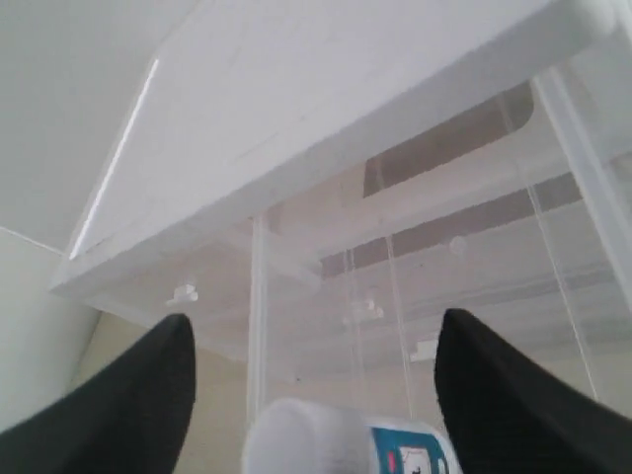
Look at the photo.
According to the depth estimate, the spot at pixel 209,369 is 23 inches from the camera.
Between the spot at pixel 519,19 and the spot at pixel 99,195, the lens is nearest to the spot at pixel 519,19.
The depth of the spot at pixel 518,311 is 12 inches.
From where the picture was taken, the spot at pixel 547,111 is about 7 inches away.
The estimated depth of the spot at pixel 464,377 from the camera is 4 inches.
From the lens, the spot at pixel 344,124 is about 7 inches away.
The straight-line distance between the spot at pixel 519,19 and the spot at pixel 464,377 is 4 inches.
